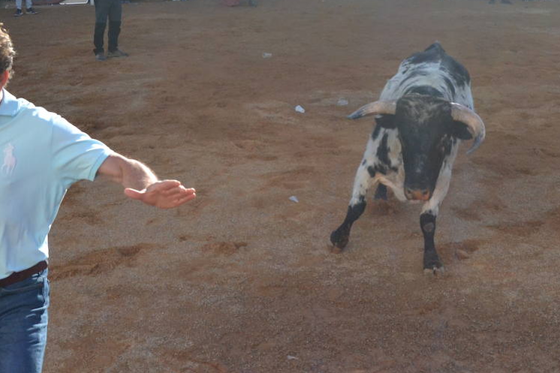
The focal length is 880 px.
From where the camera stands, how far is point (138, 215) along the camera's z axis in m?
6.16

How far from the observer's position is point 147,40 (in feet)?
43.1

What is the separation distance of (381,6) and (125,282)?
1274cm

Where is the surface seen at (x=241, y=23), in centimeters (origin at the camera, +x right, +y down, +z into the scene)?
(-64, -271, 1458)

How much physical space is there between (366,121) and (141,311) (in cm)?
433

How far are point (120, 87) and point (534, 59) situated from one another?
5.45m

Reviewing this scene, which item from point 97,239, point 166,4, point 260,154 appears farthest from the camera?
point 166,4

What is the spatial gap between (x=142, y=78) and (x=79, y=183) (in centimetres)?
379

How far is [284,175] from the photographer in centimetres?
686

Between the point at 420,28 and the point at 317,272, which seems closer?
the point at 317,272

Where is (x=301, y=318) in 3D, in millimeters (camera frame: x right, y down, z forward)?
(113, 675, 4548)

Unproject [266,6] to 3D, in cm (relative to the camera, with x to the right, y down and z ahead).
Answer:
(-25, -346, 1679)

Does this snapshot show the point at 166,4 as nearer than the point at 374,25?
No

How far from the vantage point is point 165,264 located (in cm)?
531

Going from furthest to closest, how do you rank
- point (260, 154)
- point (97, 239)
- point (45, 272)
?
1. point (260, 154)
2. point (97, 239)
3. point (45, 272)

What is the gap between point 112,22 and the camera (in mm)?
11445

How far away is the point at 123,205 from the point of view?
6.39m

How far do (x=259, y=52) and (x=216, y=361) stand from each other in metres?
8.31

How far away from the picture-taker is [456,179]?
266 inches

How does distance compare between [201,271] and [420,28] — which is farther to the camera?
[420,28]

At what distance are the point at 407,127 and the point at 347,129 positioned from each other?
121 inches

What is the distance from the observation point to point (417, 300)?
470 cm

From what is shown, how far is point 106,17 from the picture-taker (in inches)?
449
